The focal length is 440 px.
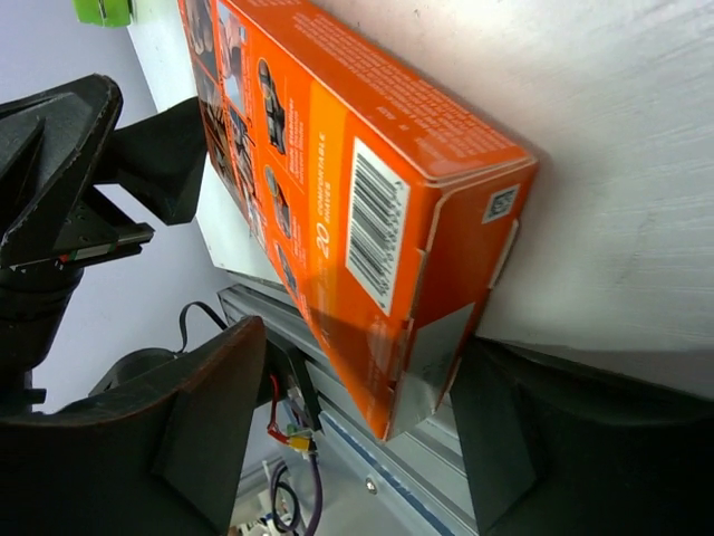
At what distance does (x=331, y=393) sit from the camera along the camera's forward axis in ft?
0.966

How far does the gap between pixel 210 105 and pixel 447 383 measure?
16.0 centimetres

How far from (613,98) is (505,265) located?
1.68 inches

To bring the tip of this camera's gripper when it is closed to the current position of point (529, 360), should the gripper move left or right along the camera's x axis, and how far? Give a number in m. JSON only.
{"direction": "right", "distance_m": 0.044}

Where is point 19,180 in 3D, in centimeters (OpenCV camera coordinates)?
(-14.2, -3.7, 18.4)

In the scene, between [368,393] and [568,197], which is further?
[368,393]

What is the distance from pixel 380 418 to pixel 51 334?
24.1 centimetres

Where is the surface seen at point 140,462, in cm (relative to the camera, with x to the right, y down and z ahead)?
(-3.2, 2.9, 6.4)

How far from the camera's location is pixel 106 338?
0.615 meters

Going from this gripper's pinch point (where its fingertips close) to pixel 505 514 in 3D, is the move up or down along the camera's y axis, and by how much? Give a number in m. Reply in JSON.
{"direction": "down", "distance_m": 0.032}

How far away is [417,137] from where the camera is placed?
80mm

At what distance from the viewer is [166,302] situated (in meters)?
0.645

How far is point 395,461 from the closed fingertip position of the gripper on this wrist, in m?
0.115

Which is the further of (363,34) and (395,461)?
(395,461)

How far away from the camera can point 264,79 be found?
0.123 m

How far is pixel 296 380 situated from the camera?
1.085 feet

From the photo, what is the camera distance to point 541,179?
0.083 metres

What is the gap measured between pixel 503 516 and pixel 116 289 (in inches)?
25.31

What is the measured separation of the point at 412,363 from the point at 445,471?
0.092 meters

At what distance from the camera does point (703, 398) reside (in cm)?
6.9

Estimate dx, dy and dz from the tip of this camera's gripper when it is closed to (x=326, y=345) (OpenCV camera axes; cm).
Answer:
(-0.7, 0.9, 0.4)

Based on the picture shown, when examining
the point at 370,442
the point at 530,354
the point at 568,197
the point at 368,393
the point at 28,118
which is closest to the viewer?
the point at 568,197

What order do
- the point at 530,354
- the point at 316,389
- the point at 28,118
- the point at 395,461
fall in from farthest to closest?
the point at 316,389
the point at 395,461
the point at 28,118
the point at 530,354

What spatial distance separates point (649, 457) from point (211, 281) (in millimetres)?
671

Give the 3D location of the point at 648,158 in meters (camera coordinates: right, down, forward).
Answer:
(0.043, -0.016, 0.064)

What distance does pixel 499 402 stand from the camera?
0.094 m

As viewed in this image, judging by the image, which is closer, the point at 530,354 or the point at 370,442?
the point at 530,354
